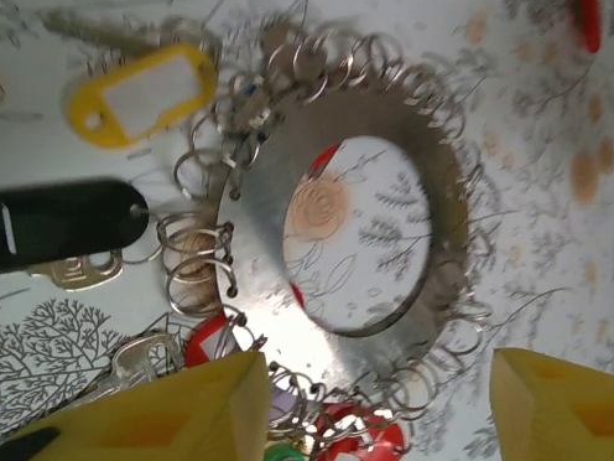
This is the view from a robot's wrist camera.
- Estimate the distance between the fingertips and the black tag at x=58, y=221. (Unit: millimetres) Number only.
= 109
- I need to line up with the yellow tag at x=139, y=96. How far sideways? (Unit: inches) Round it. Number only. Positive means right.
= -3
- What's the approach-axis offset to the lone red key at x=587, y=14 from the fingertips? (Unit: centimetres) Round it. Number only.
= 28
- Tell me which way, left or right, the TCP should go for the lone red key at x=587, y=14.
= right
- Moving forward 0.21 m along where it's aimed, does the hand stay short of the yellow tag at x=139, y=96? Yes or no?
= no
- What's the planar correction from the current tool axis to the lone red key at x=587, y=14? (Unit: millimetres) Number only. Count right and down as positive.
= 146, -39
